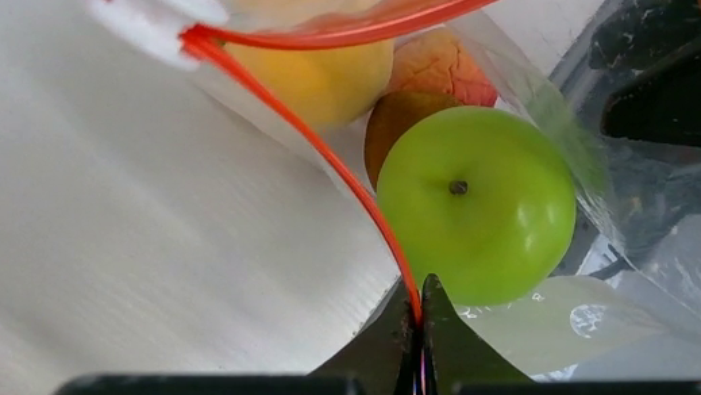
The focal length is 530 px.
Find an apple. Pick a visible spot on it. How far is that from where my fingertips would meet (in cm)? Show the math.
Where the fingertips would meet: at (418, 286), depth ≈ 14.9 cm
Apple: at (476, 188), depth ≈ 18.7 cm
Ahead = object depth − fingertip depth = 18.7 − 14.9 = 3.8 cm
Right of the fingertips ≈ 2.0 cm
Down from the fingertips ≈ -3.0 cm
Distance = √(ahead² + right² + down²) = √(3.8² + 2.0² + (-3.0)²) = 5.2 cm
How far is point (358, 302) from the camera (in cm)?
30.7
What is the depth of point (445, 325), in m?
0.105
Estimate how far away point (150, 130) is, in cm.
25.6
